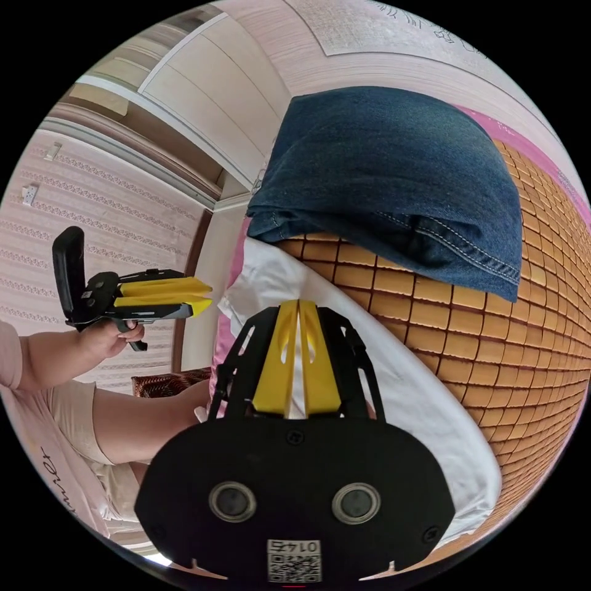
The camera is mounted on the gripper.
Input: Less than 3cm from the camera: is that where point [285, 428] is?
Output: no
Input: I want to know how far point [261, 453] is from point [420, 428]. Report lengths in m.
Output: 0.164m
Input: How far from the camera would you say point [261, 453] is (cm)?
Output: 3.9cm
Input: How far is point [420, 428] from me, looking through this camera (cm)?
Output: 11.0cm
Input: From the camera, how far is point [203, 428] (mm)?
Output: 43mm
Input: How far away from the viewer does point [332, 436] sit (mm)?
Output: 43mm
